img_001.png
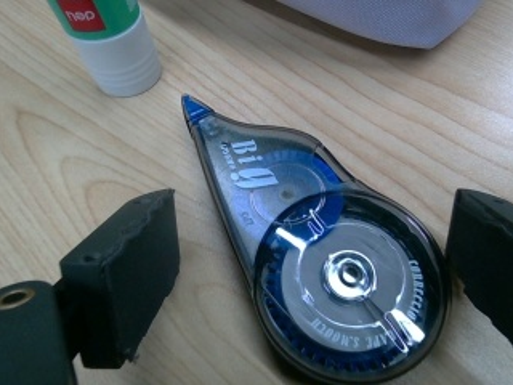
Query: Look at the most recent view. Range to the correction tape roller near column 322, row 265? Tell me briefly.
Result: Looks like 85 mm.
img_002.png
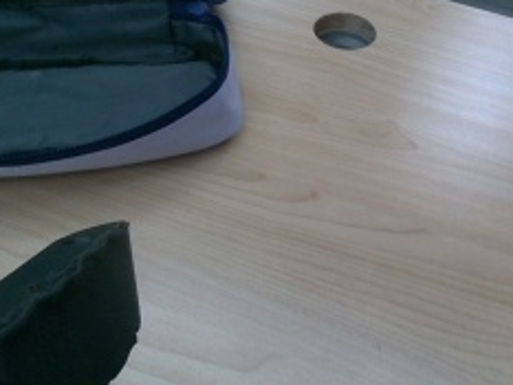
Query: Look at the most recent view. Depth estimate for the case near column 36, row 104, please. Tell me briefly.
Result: 314 mm.
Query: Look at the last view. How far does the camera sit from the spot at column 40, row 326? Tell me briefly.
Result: Its depth is about 66 mm.
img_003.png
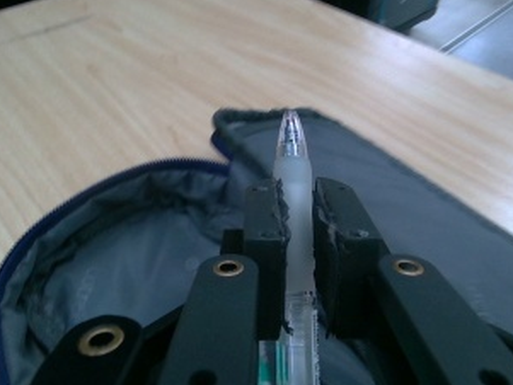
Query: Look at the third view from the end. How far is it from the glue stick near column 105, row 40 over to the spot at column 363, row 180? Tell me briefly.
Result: It's about 95 mm.
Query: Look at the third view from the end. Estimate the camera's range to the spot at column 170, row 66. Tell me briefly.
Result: Around 143 mm.
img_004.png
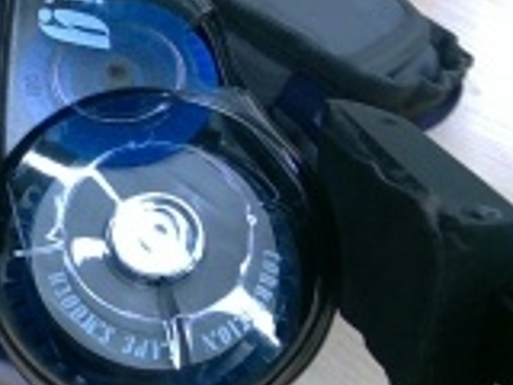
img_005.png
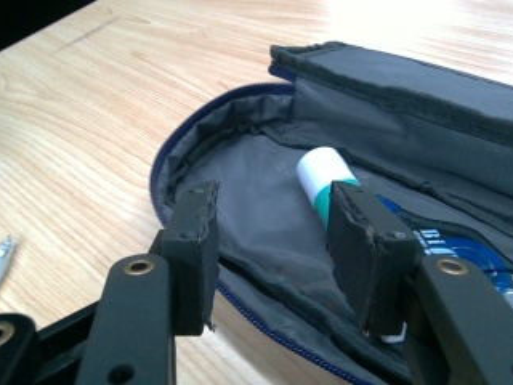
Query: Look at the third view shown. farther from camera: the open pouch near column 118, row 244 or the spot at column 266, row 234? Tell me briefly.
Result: The open pouch near column 118, row 244, I'd say.
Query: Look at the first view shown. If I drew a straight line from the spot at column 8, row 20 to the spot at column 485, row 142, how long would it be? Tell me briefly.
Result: Around 205 mm.
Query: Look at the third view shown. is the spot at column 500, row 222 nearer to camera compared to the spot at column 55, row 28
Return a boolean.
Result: true
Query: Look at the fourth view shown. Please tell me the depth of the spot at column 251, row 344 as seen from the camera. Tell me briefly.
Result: 87 mm or so.
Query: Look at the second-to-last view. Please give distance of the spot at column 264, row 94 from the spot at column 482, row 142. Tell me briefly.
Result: Straight line: 92 mm.
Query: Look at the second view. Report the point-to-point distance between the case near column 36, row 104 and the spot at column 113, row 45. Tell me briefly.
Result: roughly 64 mm
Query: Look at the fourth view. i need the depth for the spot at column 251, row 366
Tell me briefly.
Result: Approximately 87 mm.
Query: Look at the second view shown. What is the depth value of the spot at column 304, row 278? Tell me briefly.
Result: Close to 244 mm.
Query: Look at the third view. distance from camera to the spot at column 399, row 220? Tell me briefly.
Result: 165 mm, roughly.
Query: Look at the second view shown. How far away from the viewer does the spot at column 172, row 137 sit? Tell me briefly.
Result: Estimated at 269 mm.
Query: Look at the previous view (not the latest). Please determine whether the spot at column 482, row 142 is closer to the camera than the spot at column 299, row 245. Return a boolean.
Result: false
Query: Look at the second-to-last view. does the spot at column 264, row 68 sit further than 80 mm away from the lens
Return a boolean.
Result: true
